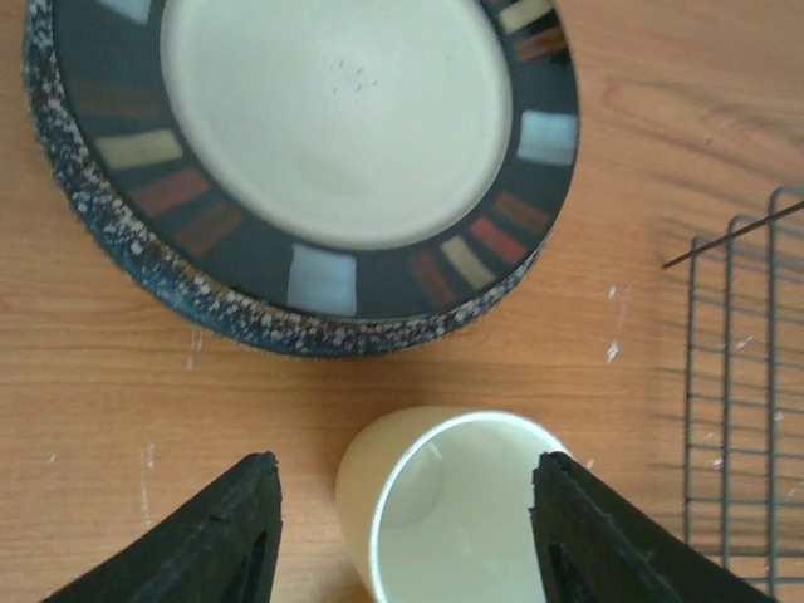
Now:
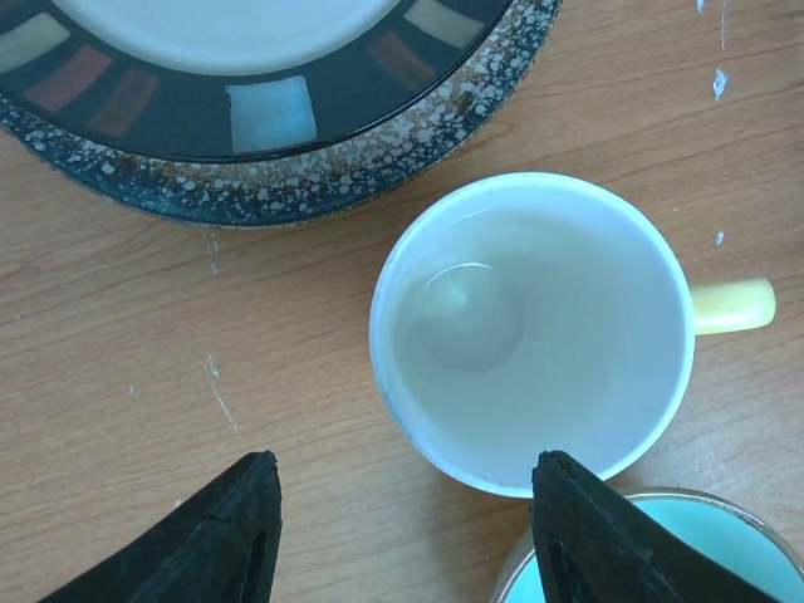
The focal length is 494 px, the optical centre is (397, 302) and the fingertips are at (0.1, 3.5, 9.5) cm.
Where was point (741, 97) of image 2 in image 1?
[623, 366]
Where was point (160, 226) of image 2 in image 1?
[155, 309]
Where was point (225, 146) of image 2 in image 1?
[281, 293]
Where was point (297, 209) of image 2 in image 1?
[293, 344]
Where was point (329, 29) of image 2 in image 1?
[382, 231]
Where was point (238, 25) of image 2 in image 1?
[315, 199]
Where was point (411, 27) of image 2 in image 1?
[444, 255]
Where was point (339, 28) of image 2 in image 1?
[390, 233]
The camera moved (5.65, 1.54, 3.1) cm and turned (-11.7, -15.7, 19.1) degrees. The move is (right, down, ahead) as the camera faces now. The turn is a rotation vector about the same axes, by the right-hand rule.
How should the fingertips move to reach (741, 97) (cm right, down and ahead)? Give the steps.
In image 1: (623, 366)
Lens distortion: small
Corrected for the turn = (623, 366) rotated by (11.7, 15.7, -19.1) degrees = (810, 149)
Disparity in x = 810 − 741 = 69 px
Pixels from centre = 810 − 397 = 413 px
Depth = (focal length × move right − pixels from centre × move ahead) ÷ disparity = (494 × 5.65 − 413 × 3.1) ÷ 69 = (2791.1 − 1280.3) ÷ 69 = 1510.8 ÷ 69 = 21.9 cm
Right of the camera ≈ 15.5 cm
Down from the camera ≈ -9.3 cm
From the fingertips = (right, down, depth) − fingertips = (15.5, -9.3, 21.9) − (0.1, 3.5, 9.5) = (15.4, -12.8, 12.4) cm
If I closed now, would that point be between the fingertips? no
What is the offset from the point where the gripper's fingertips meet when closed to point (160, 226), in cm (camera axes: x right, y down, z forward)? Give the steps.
In image 1: (155, 309)
Lens distortion: small
Corrected for the turn = (155, 309) rotated by (11.7, 15.7, -19.1) degrees = (302, 264)
Disparity in x = 302 − 160 = 142 px
Pixels from centre = 302 − 397 = -95 px
Depth = (focal length × move right − pixels from centre × move ahead) ÷ disparity = (494 × 5.65 − (-95) × 3.1) ÷ 142 = (2791.1 − (-294.5)) ÷ 142 = 3085.6 ÷ 142 = 21.7 cm
Right of the camera ≈ -10.6 cm
Down from the camera ≈ -3.4 cm
From the fingertips = (right, down, depth) − fingertips = (-10.6, -3.4, 21.7) − (0.1, 3.5, 9.5) = (-10.7, -6.9, 12.2) cm
If I closed now, would that point be between the fingertips? no
